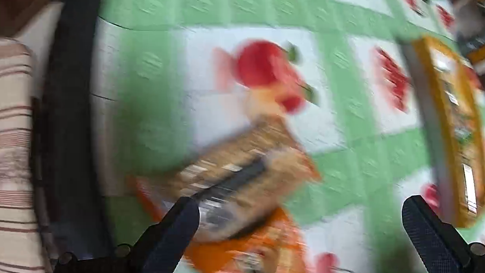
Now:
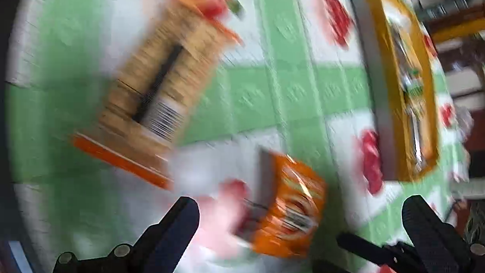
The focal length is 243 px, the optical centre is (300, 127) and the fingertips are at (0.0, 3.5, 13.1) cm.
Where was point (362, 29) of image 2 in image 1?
[417, 86]
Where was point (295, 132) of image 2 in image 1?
[371, 203]
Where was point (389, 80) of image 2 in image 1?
[444, 133]
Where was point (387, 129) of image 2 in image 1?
[445, 181]
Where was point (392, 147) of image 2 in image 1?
[450, 197]
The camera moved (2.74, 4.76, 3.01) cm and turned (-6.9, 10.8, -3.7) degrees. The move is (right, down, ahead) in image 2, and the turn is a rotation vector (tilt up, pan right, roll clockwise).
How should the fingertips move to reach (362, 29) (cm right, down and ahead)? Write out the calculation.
Match in image 1: (417, 86)
Lens distortion: too large to triangulate
Estimated depth ≈ 31.4 cm
Right of the camera ≈ 8.7 cm
Down from the camera ≈ -13.8 cm
Offset = (right, down, depth) - fingertips = (8.7, -13.8, 31.4) - (0.0, 3.5, 13.1) = (8.7, -17.3, 18.3) cm
Is that point where the fingertips would close? no
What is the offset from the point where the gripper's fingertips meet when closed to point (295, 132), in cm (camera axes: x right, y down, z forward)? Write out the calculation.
Match in image 1: (371, 203)
Lens distortion: too large to triangulate
Estimated depth ≈ 22.3 cm
Right of the camera = (x - centre x) × depth / focal length = (295 - 300) × 22.3 / 243 = -0.5 cm
Down from the camera = (y - centre y) × depth / focal length = (132 - 127) × 22.3 / 243 = 0.5 cm
Offset = (right, down, depth) - fingertips = (-0.5, 0.5, 22.3) - (0.0, 3.5, 13.1) = (-0.5, -3.0, 9.2) cm
Is that point where the fingertips would close? no
